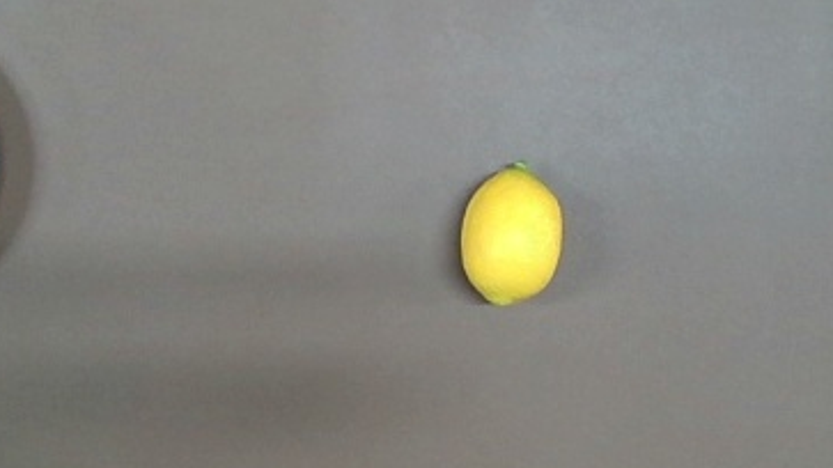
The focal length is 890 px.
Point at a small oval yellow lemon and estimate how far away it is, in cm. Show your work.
Position in the image: (512, 235)
Edge pixels: (511, 164), (511, 303)
Size in pixels = 303 - 164 = 139 px
Real size ≈ 8.9 cm
Distance from the camera = focal length * real size / size in pixels = 890 * 8.9 / 139 = 57.0 cm
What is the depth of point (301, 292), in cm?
61.5
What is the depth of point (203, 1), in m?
0.605
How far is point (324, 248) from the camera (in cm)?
61.3
